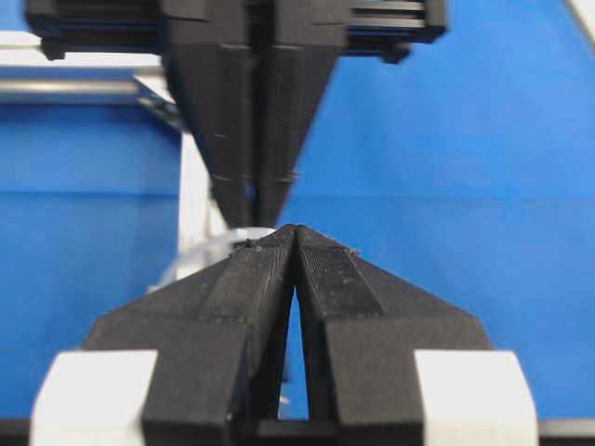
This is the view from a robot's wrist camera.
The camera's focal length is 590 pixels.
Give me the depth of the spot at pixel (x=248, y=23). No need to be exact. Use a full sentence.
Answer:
The range from the camera to the spot at pixel (x=248, y=23) is 190 mm.
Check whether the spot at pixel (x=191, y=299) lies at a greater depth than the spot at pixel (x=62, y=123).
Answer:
no
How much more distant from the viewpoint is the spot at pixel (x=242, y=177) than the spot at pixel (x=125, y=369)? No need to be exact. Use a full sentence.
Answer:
Compared with the spot at pixel (x=125, y=369), the spot at pixel (x=242, y=177) is farther from the lens by 122 mm.
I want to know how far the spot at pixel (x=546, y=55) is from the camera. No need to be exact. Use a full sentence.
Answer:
From where the picture was taken, the spot at pixel (x=546, y=55) is about 439 mm away.
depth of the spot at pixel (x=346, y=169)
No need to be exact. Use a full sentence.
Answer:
Along the camera's viewing axis, the spot at pixel (x=346, y=169) is 338 mm out.
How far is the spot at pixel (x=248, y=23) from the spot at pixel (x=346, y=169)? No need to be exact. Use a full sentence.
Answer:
The 3D distance between the spot at pixel (x=248, y=23) and the spot at pixel (x=346, y=169) comes to 159 mm.
